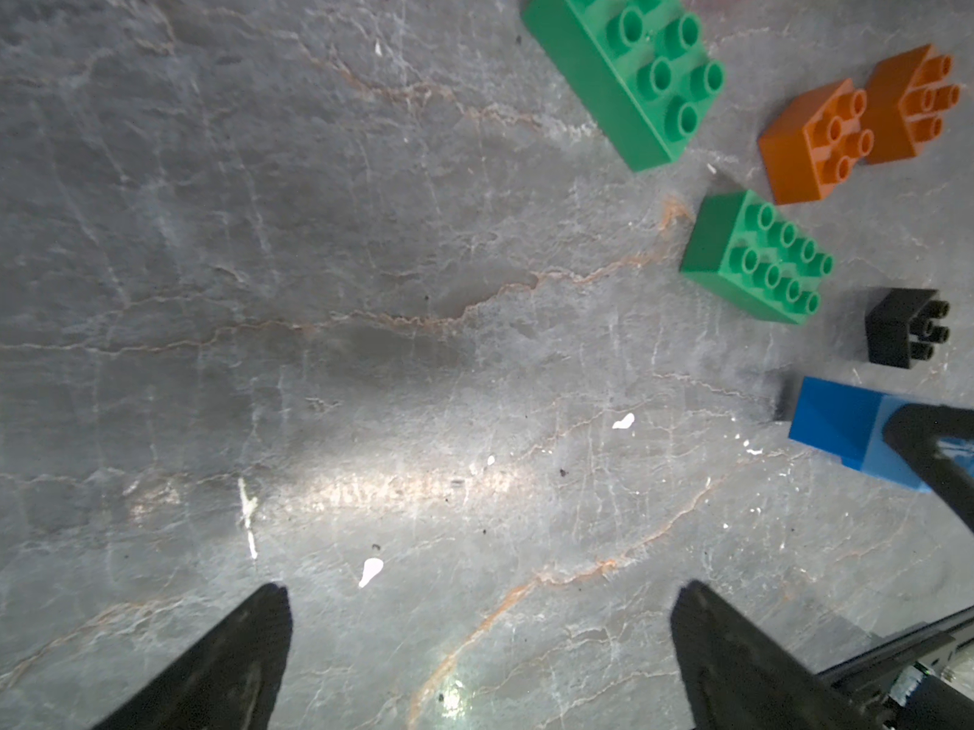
[request] Vertically, in the tool's frame, how far is it from the tool tip's line to the long green brick seen at (752, 260)? Round it. Tell me briefly.
[reply] Looks like 5 cm up.
[request] Given the gripper's current pointing direction, how far ahead of the fingertips is the long green brick seen at (752, 260)? Round it. Tell me briefly.
[reply] 10 cm.
[request] Left or right of the claw is the long green brick seen at (752, 260)? Tell me briefly.
[reply] From what I can see, right.
